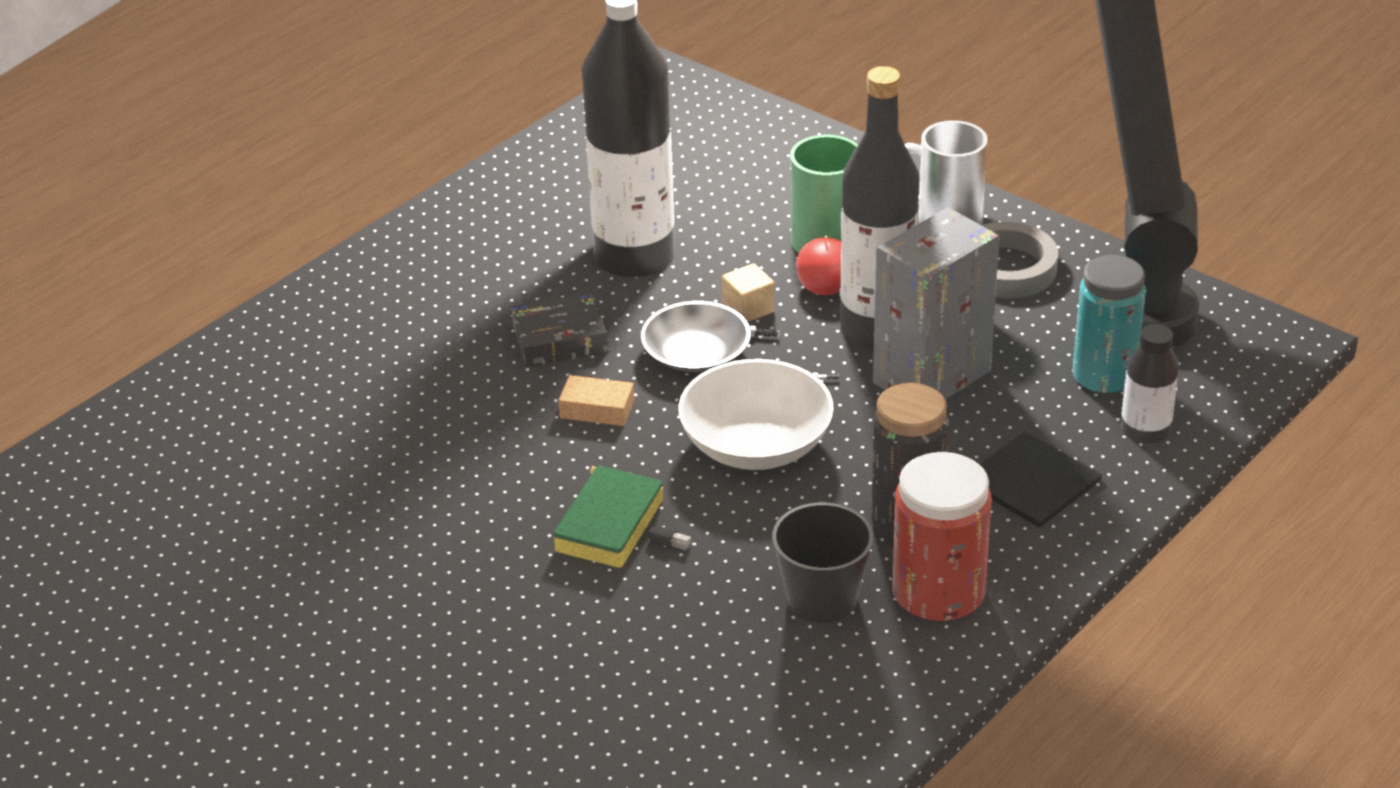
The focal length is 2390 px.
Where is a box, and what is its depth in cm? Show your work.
Location: (596, 400)
Edges: (560, 396), (631, 404)
Size in the image = √((631 − 560)² + (404 − 396)²) = 71 px
Physical size ≈ 7.1 cm
Depth = focal length × physical size ÷ size in the image = 2390 × 7.1 ÷ 71 = 239.0 cm
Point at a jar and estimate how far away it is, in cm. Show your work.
Location: (1108, 322)
Edges: (1101, 392), (1116, 255)
Size in the image = √((1116 − 1101)² + (392 − 255)²) = 138 px
Physical size ≈ 13.9 cm
Depth = focal length × physical size ÷ size in the image = 2390 × 13.9 ÷ 138 = 240.7 cm
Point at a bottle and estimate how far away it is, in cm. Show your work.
Location: (874, 204)
Edges: (842, 207), (918, 208)
Size in the image = √((918 − 842)² + (208 − 207)²) = 76 px
Physical size ≈ 7.4 cm
Depth = focal length × physical size ÷ size in the image = 2390 × 7.4 ÷ 76 = 232.7 cm
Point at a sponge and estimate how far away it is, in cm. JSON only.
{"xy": [608, 516], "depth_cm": 221.7}
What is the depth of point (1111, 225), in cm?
396.2
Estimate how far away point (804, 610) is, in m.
2.13
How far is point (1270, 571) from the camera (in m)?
3.31
